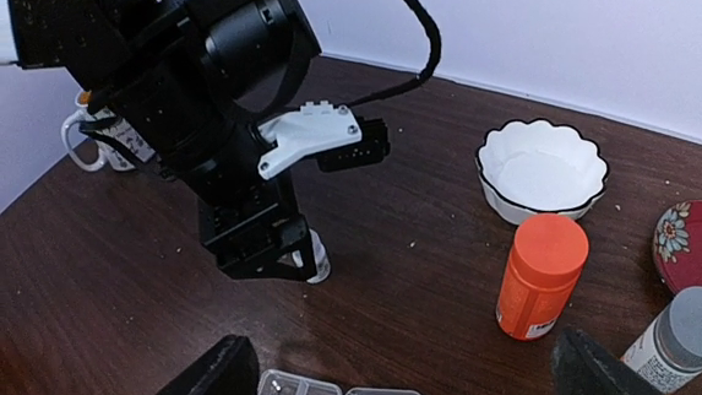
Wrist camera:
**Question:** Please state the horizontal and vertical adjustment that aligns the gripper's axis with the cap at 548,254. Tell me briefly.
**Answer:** The gripper should go 3.7in to the right and 3.2in down.

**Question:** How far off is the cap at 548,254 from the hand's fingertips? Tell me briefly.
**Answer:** My estimate: 7.3in.

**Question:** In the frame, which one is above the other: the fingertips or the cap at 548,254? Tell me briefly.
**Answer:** The cap at 548,254 appears above the fingertips in the frame.

